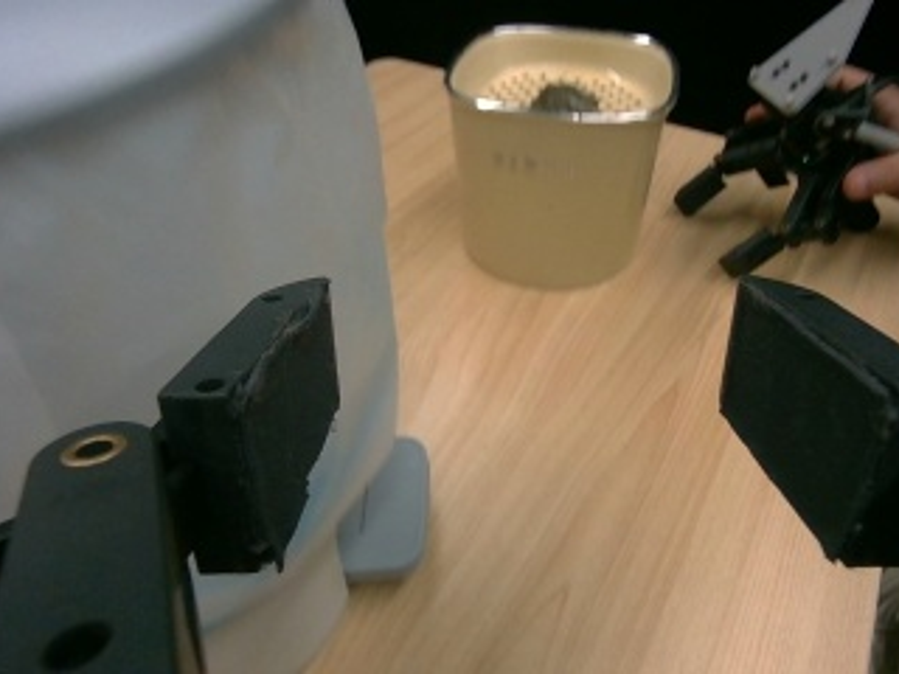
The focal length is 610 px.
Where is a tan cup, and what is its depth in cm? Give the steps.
Location: (554, 161)
Endpoints: (456, 157), (653, 157)
Size in the image = 653 - 456 = 197 px
Real size ≈ 12.4 cm
Depth = focal length × real size / size in the image = 610 × 12.4 / 197 = 38.4 cm
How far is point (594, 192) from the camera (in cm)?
37.7
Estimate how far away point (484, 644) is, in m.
0.26
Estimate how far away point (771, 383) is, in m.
0.10
